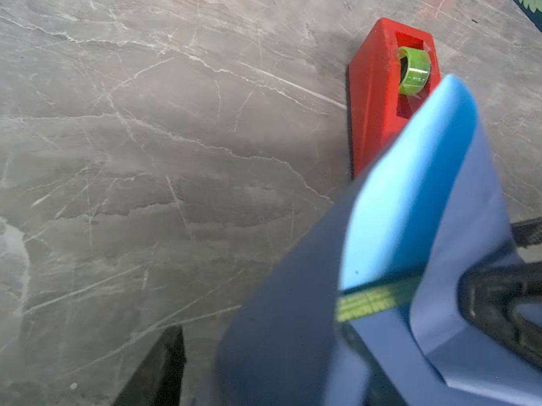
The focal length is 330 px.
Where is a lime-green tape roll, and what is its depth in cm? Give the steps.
Position in the image: (414, 59)
Endpoints: (413, 49), (415, 94)
Span in the image = √((415 - 413)² + (94 - 49)²) = 45 px
Real span ≈ 3.6 cm
Depth = focal length × real span / span in the image = 330 × 3.6 / 45 = 26.4 cm
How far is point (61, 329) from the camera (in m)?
0.189
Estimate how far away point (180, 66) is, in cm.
31.0
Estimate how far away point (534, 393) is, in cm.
10.2
